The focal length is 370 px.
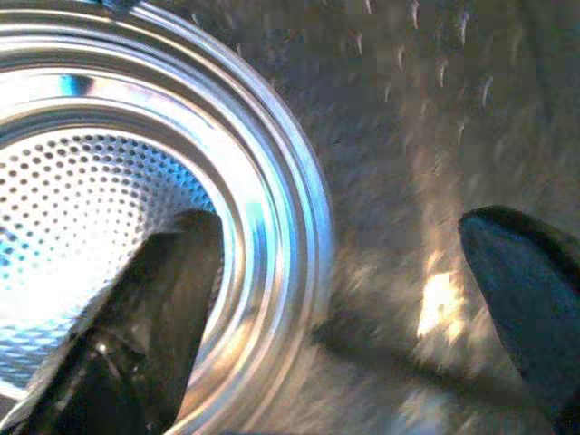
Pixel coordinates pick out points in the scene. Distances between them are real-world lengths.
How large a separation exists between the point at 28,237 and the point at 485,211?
0.451 metres

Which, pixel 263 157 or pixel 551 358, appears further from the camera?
pixel 263 157

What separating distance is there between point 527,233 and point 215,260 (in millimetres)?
68

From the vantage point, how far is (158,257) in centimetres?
6.7

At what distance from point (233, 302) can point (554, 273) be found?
1.438ft

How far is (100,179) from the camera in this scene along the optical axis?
1.363ft

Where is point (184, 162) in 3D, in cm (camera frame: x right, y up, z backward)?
(-13.1, 6.1, -45.0)

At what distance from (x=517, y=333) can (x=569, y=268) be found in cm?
2.2

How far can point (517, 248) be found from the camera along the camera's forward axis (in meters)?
0.074

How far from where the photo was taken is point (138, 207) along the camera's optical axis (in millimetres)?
434

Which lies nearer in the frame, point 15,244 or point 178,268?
point 178,268

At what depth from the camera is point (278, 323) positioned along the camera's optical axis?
0.470 m

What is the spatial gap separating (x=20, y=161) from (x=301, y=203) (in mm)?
317

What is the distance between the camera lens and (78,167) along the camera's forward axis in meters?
0.405

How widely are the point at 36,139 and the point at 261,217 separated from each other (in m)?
0.265

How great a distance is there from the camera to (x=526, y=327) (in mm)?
75

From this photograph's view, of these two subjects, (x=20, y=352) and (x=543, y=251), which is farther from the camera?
(x=20, y=352)

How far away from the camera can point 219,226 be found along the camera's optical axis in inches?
3.84

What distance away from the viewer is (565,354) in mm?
66

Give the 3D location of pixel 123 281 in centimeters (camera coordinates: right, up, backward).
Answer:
(-2.9, -1.2, -6.3)

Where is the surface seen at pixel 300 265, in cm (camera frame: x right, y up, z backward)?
(1.3, -7.0, -48.4)
